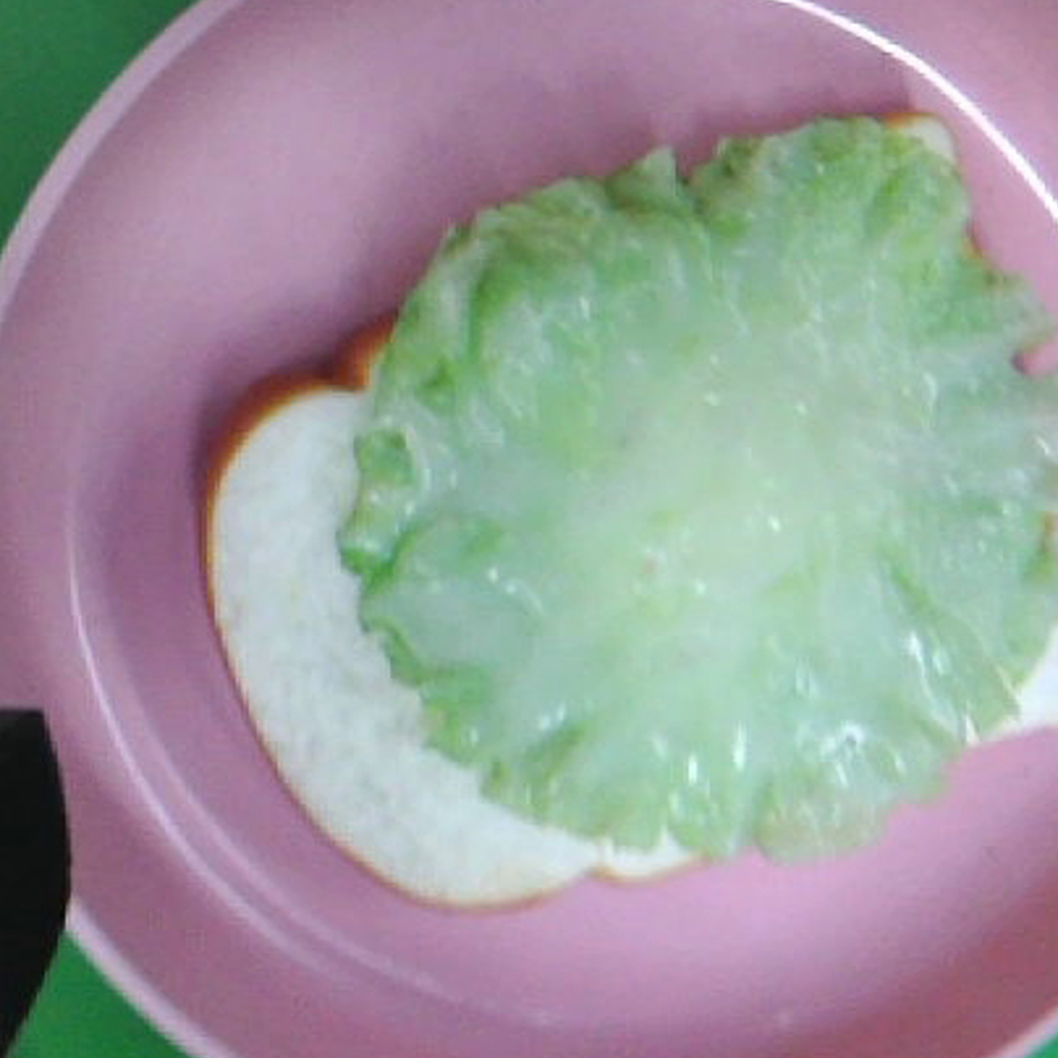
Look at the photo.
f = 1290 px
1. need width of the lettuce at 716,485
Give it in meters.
0.114 m.
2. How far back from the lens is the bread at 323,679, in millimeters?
194 mm.
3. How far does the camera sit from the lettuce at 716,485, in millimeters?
195 mm.
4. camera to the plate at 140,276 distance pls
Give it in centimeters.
18.9 cm.
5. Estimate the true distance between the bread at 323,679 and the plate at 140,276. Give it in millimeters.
65 mm.
